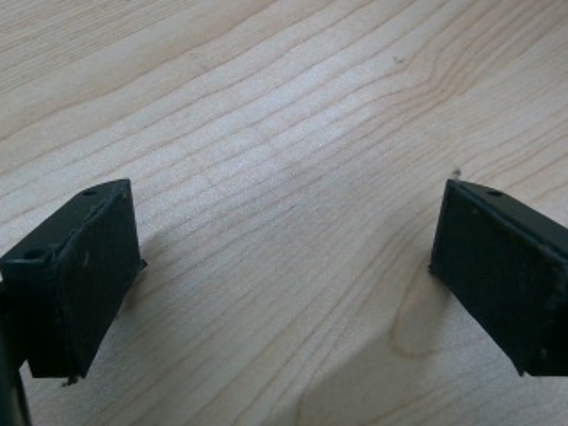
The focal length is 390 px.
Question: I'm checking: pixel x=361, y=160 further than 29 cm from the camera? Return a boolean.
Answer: False

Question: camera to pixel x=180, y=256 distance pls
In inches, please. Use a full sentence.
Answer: The z-distance from the camera to pixel x=180, y=256 is 4.1 in.

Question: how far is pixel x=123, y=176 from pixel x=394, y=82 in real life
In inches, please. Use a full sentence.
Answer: Going straight from pixel x=394, y=82 to pixel x=123, y=176 covers 3.7 in.

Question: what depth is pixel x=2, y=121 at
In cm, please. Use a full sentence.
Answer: The estimated depth of pixel x=2, y=121 from the camera is 11.8 cm.

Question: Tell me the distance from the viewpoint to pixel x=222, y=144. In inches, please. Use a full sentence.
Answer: The estimated depth of pixel x=222, y=144 from the camera is 4.7 in.

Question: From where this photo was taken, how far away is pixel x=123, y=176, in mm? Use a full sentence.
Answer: The z-distance from the camera to pixel x=123, y=176 is 113 mm.

